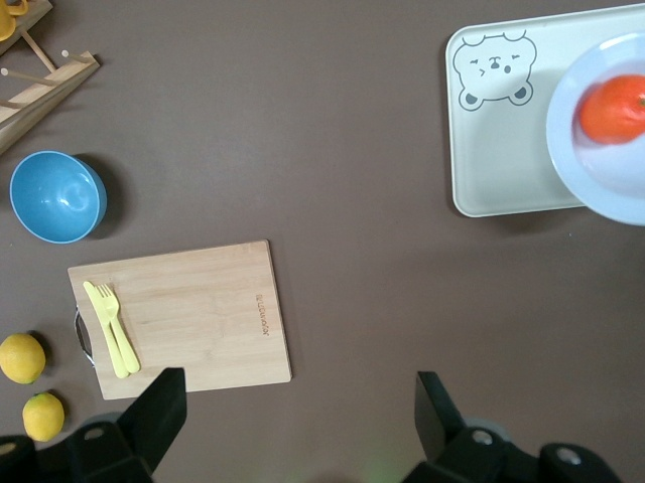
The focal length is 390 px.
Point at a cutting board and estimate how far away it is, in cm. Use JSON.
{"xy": [187, 315], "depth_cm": 62.8}
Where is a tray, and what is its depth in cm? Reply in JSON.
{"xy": [504, 171], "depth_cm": 57.4}
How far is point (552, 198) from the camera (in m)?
0.58
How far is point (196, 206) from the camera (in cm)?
60.7
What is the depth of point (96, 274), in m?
0.62
